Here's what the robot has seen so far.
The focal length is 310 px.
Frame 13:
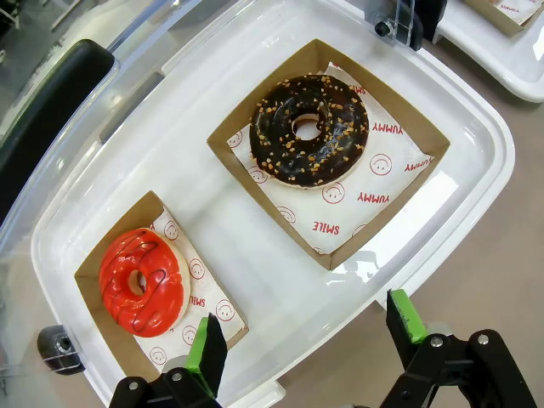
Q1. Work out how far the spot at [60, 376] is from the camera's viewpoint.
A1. Its depth is about 0.286 m.

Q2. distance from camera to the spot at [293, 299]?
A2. It's roughly 0.236 m from the lens.

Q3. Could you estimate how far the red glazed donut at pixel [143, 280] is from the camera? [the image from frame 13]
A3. The depth is 0.253 m.

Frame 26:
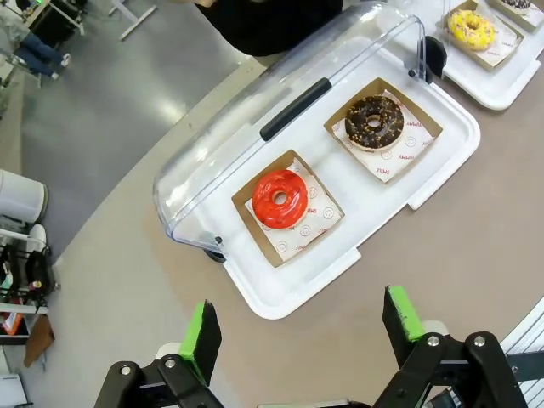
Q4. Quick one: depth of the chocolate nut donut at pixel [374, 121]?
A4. It's roughly 0.452 m from the lens.

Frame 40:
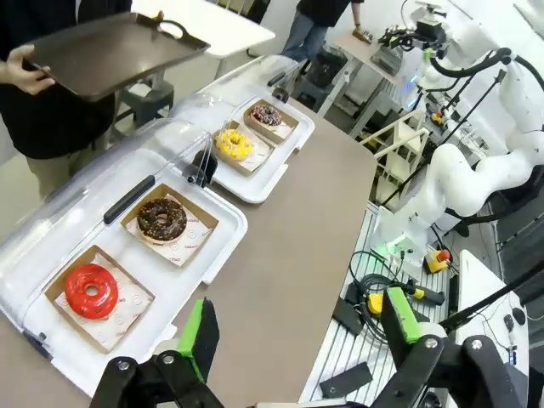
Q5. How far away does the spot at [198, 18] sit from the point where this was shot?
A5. Its depth is about 1.255 m.

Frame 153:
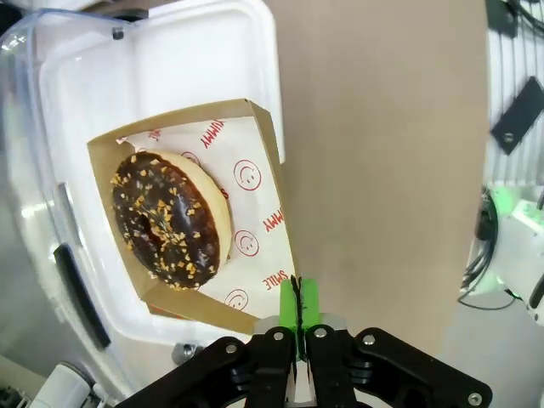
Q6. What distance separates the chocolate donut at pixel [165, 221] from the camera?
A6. About 0.158 m from the camera.

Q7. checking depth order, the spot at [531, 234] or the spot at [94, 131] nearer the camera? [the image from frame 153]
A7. That would be the spot at [94, 131].

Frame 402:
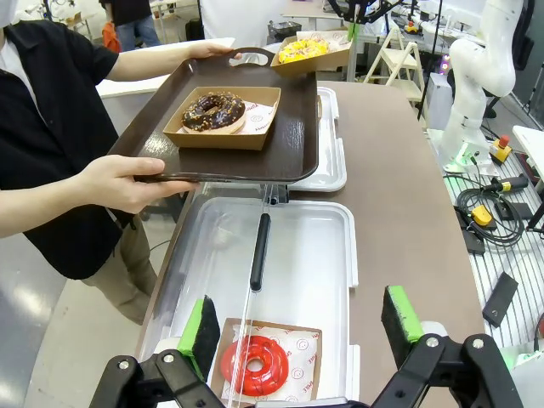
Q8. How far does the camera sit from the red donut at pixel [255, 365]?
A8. About 0.399 m.

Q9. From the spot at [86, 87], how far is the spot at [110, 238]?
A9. ~0.346 m

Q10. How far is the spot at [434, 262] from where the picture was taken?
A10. Approximately 0.521 m.

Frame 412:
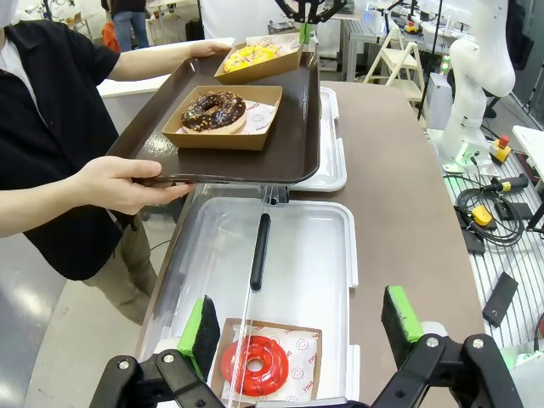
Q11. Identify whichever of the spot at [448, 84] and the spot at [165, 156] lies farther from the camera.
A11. Looks like the spot at [448, 84].

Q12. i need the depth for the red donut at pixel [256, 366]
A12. I'd estimate 0.398 m.

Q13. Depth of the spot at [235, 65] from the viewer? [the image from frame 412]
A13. Estimated at 0.465 m.

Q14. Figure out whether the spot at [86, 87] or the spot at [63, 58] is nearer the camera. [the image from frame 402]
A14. The spot at [63, 58], by the look of it.

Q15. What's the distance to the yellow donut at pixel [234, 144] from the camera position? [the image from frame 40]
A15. About 0.750 m from the camera.

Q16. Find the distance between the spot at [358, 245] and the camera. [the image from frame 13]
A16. Roughly 0.225 m from the viewpoint.

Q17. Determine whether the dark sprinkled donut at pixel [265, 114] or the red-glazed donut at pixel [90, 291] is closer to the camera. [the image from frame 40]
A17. The red-glazed donut is in front.

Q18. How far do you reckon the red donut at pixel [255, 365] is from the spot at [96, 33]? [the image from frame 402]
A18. Looks like 4.841 m.

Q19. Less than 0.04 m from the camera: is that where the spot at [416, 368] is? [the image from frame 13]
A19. Nope.

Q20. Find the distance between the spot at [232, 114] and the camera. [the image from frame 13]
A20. The depth is 0.245 m.

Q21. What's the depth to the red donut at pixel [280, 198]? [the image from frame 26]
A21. Approximately 0.486 m.

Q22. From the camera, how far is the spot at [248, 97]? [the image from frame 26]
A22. Looks like 0.377 m.

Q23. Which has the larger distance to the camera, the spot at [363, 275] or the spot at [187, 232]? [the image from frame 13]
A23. Probably the spot at [187, 232].

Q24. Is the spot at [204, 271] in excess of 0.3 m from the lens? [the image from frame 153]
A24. Nope.

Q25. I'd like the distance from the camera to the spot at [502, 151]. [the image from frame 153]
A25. That's 0.422 m.

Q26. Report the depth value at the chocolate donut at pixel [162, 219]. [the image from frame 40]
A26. Maybe 0.551 m.

